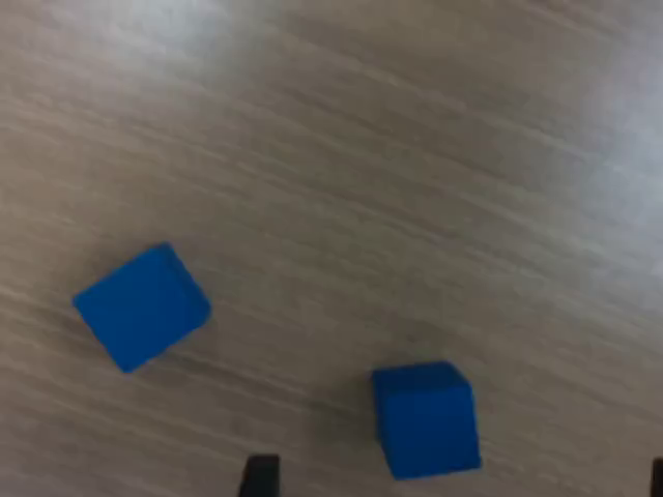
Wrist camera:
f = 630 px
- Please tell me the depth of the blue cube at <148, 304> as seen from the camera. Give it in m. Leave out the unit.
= 0.170
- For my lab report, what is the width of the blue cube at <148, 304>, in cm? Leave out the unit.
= 3.1
